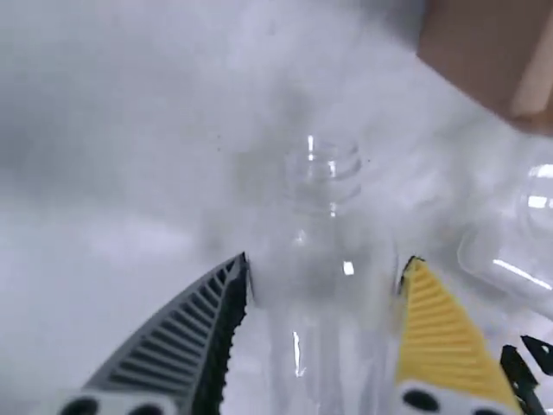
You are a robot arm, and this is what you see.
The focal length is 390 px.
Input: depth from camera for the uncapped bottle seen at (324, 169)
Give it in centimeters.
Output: 12.3
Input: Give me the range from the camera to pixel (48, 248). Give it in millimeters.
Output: 139
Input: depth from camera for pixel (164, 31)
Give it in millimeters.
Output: 104
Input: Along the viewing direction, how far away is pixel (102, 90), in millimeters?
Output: 112
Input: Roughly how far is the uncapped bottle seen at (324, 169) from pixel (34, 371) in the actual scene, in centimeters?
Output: 15.6
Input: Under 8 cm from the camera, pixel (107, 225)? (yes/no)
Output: No.
